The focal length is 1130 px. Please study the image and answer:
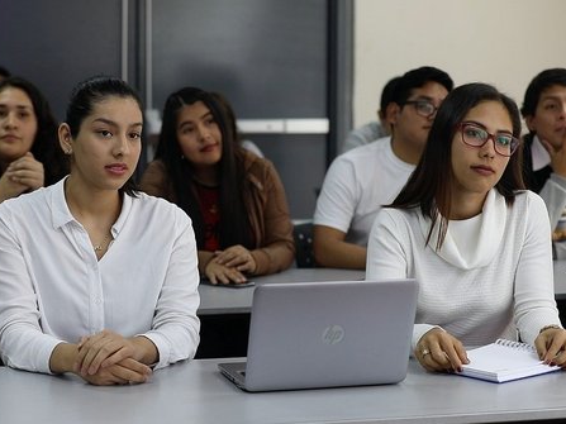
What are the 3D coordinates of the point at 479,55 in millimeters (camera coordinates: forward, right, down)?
(6366, 1103, -883)

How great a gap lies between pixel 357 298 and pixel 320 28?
14.0 feet

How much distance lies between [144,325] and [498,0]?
14.0 ft

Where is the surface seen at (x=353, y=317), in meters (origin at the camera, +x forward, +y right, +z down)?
(2.20, 0.14, 0.20)

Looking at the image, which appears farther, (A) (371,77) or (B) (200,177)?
(A) (371,77)

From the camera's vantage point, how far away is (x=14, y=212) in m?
2.62

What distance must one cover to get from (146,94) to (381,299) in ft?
13.0

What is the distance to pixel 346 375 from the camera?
226 cm

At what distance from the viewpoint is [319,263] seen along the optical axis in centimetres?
406

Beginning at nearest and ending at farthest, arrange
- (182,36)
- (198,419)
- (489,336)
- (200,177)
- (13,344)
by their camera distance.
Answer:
(198,419)
(13,344)
(489,336)
(200,177)
(182,36)

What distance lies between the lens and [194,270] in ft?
8.92

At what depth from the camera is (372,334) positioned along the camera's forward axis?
223 centimetres

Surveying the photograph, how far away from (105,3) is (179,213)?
11.2 ft

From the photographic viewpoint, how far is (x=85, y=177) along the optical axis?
2.65 m

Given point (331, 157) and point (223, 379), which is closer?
point (223, 379)

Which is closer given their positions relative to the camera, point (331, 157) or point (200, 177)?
point (200, 177)

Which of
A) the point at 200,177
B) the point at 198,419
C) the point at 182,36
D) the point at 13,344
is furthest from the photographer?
the point at 182,36

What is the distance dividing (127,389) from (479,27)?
4.56 m

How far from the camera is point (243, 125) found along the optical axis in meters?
6.10

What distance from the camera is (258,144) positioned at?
244 inches

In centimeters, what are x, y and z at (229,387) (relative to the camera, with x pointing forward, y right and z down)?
(227, -11, 35)

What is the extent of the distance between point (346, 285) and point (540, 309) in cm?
79

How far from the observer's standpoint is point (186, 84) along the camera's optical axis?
6069 millimetres
